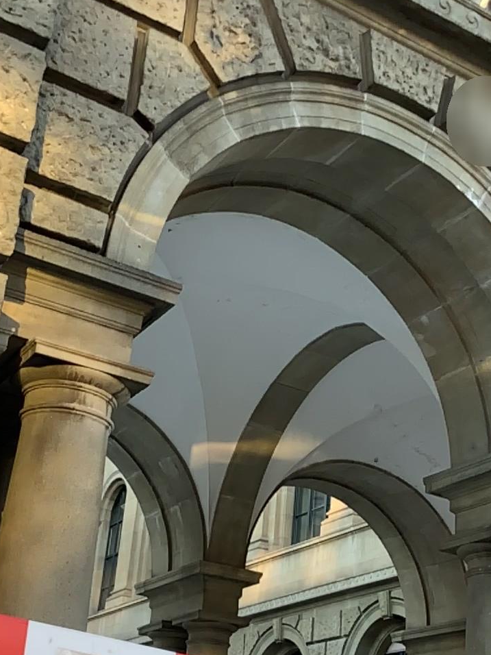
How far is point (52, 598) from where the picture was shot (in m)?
4.07

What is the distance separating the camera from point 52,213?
4.44m

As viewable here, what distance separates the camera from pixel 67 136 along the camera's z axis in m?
4.65

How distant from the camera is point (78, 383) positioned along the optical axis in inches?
173

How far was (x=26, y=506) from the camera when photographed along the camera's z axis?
4.19m
